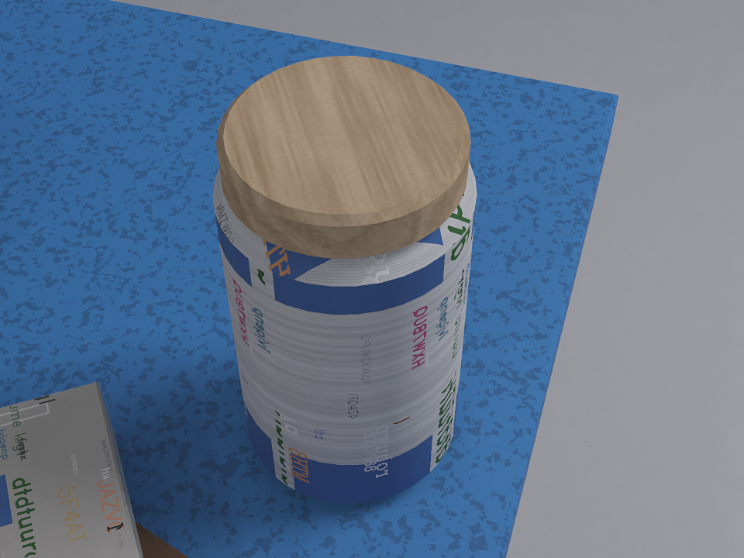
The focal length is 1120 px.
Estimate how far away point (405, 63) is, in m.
0.505
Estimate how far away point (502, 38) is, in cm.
150.7
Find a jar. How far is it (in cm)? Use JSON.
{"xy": [346, 270], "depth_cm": 27.2}
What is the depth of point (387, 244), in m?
0.268
